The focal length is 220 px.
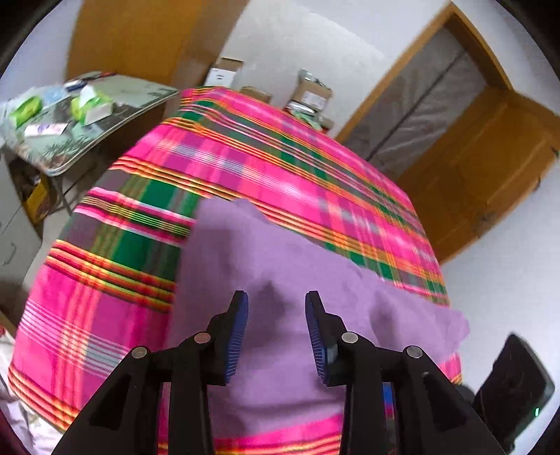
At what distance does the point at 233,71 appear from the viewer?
97.0 centimetres

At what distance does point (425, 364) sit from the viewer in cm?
5.6

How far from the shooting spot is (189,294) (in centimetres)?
15.7

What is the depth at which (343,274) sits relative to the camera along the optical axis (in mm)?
235

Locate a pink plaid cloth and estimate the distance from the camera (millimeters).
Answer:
(245, 154), 339 millimeters

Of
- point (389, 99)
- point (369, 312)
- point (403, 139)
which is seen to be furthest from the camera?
point (403, 139)

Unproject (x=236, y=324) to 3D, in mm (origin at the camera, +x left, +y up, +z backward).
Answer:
(19, -38, -93)

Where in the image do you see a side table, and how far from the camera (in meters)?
(116, 116), 0.410 meters

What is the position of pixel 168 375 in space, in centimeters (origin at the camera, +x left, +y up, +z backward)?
(4.2, -5.2, -6.3)

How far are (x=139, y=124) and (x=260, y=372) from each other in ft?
3.746

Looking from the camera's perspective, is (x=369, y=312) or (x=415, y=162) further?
(x=415, y=162)

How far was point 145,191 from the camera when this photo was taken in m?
0.212

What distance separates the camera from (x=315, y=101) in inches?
41.93

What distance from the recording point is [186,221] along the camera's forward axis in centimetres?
22.1

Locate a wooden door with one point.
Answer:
(480,168)

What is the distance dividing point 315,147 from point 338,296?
409 mm

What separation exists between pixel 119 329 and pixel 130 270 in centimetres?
5.6

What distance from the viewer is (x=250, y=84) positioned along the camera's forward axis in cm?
111.0

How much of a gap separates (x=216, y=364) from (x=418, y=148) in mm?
2157

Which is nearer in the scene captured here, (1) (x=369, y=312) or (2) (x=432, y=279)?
(1) (x=369, y=312)
